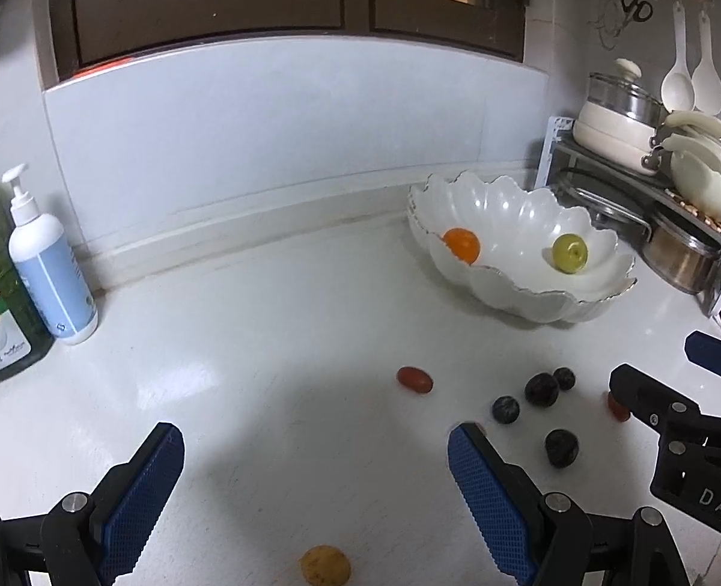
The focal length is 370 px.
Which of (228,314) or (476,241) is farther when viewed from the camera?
(476,241)

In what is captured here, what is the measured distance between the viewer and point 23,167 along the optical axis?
204mm

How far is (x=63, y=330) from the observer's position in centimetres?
27.1

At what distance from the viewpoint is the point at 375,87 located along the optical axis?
16.50 inches

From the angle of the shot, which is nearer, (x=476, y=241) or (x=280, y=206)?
(x=476, y=241)

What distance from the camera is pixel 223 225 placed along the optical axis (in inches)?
15.96

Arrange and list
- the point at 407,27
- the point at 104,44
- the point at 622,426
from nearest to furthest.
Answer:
1. the point at 622,426
2. the point at 104,44
3. the point at 407,27

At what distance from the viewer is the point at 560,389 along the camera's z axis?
0.282 meters

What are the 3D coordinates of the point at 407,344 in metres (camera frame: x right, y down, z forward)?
(0.042, 0.044, 0.320)

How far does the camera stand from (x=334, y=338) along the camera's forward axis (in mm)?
321

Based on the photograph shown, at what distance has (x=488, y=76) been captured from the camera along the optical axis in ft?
1.607

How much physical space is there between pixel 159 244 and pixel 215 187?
0.092m

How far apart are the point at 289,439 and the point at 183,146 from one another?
31.3 cm

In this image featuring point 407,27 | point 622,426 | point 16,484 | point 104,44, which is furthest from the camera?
point 407,27

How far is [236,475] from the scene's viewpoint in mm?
211

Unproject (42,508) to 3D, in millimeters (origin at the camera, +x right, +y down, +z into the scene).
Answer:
(-226, 152, 157)

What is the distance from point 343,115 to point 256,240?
190 millimetres

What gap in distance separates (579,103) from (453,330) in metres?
0.675

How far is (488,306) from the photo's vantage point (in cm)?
36.7

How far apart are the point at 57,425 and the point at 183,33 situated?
0.434m

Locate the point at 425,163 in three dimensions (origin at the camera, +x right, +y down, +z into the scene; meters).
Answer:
(0.101, -0.194, 0.528)

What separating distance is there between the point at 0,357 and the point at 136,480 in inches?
12.99

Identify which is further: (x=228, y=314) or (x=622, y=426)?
(x=228, y=314)
